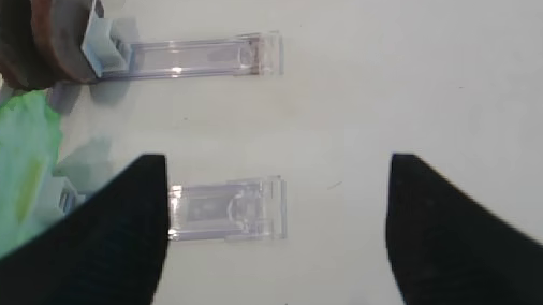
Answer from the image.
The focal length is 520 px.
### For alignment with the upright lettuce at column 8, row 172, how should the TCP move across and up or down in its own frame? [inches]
5.3 inches left, 2.9 inches down

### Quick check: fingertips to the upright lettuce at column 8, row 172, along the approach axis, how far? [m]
approximately 0.126 metres

